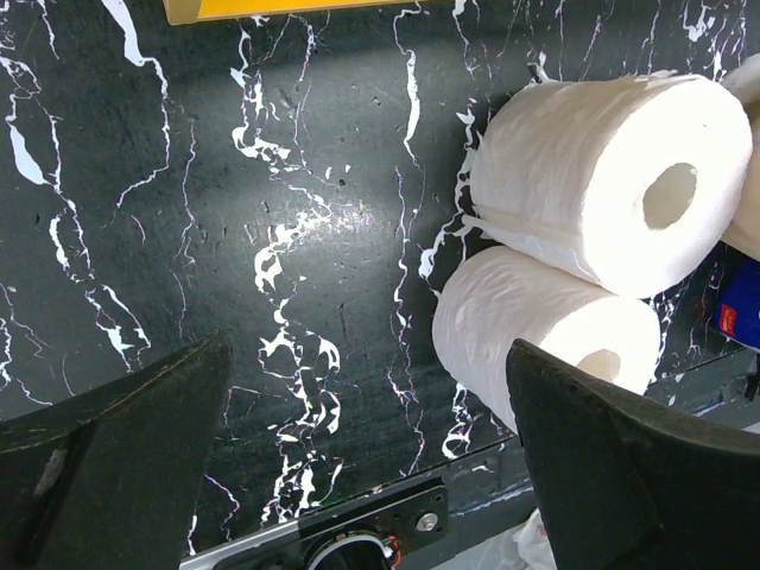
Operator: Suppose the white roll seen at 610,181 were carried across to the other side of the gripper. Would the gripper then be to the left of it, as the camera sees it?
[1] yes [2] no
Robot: 2
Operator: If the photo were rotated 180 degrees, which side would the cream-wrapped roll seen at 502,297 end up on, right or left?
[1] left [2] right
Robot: 1
